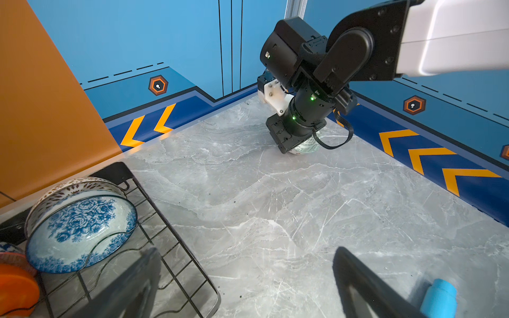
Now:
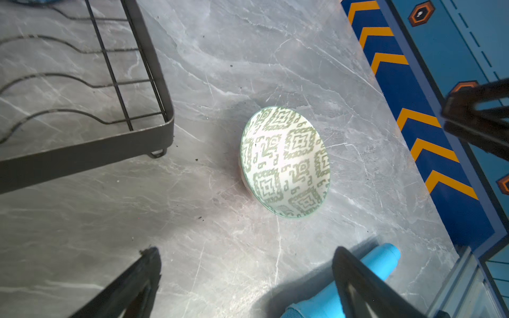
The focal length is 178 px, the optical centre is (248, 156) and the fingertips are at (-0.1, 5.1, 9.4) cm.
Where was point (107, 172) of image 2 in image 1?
out of view
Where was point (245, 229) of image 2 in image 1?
out of view
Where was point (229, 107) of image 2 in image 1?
[245, 236]
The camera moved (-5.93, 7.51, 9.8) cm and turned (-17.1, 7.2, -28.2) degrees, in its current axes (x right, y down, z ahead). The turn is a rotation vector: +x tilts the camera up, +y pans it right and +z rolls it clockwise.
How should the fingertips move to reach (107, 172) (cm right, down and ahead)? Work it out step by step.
Match in image 1: out of view, so can't triangulate
Depth by eye ≈ 17.1 cm
Right of the camera = (x − centre x) × depth ÷ focal length = (107 − 248) × 17.1 ÷ 178 = -13.5 cm
Down from the camera = (y − centre y) × depth ÷ focal length = (172 − 156) × 17.1 ÷ 178 = 1.5 cm
Offset = (right, down, depth) − fingertips = (-13.5, 1.5, 17.1) − (-0.1, 5.1, 9.4) = (-13.4, -3.6, 7.7) cm
Between the fingers? no
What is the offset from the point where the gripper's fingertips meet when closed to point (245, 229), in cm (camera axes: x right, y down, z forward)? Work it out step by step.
Match in image 1: out of view, so can't triangulate
Depth by eye ≈ 21.1 cm
Right of the camera ≈ -0.3 cm
Down from the camera ≈ 8.1 cm
Offset = (right, down, depth) − fingertips = (-0.3, 8.1, 21.1) − (-0.1, 5.1, 9.4) = (-0.2, 3.0, 11.7) cm
Between the fingers? no
